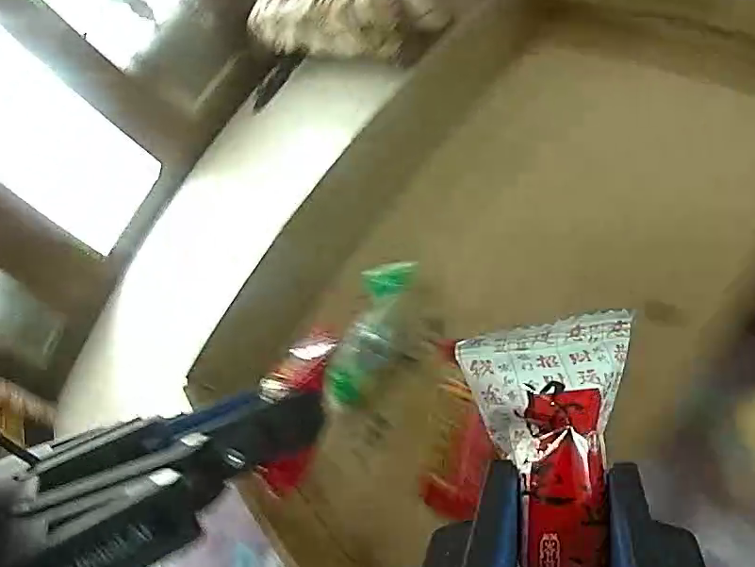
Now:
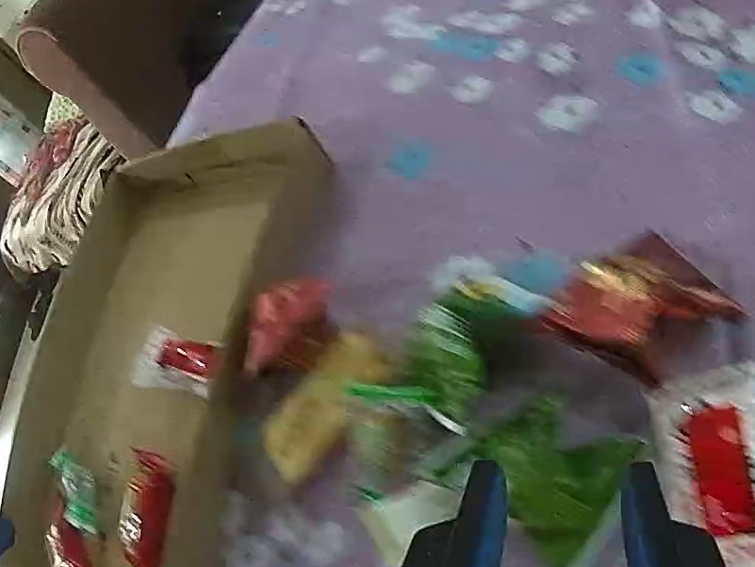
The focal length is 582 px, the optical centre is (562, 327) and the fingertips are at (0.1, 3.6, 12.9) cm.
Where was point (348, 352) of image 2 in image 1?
out of view
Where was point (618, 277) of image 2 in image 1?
out of view
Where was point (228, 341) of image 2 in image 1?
out of view
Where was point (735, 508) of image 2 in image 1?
out of view
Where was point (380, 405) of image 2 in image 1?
out of view
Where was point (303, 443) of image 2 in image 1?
out of view
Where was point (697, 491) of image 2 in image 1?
out of view
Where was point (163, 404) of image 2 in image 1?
[548, 286]
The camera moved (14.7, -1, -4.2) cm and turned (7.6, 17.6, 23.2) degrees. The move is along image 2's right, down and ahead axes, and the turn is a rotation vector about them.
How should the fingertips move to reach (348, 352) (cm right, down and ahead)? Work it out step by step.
Match in image 1: out of view, so can't triangulate
Depth by eye: about 23.4 cm
Right of the camera: about -9.0 cm
Down from the camera: about 1.0 cm
Offset = (right, down, depth) - fingertips = (-9.0, 1.0, 23.4) - (0.1, 3.6, 12.9) = (-9.1, -2.6, 10.5) cm
Would closing now pinch that exact spot? no
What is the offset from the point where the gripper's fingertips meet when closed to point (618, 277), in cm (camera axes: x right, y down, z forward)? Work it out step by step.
Match in image 1: out of view, so can't triangulate
Depth by eye: about 18.5 cm
Right of the camera = (x - centre x) * depth / focal length = (618 - 562) * 18.5 / 582 = 1.8 cm
Down from the camera = (y - centre y) * depth / focal length = (277 - 327) * 18.5 / 582 = -1.6 cm
Offset = (right, down, depth) - fingertips = (1.8, -1.6, 18.5) - (0.1, 3.6, 12.9) = (1.7, -5.2, 5.6) cm
Would closing now pinch that exact spot? no
